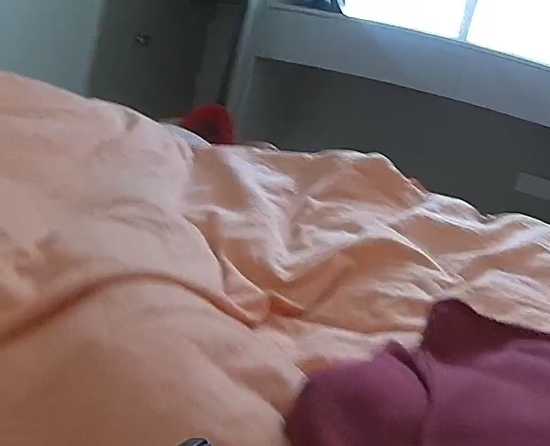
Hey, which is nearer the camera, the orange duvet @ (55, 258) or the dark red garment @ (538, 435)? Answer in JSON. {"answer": "dark red garment"}
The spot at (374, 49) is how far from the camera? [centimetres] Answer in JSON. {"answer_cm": 182.3}
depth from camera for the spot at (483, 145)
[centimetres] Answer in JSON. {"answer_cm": 220.4}
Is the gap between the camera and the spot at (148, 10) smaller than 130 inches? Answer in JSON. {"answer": true}
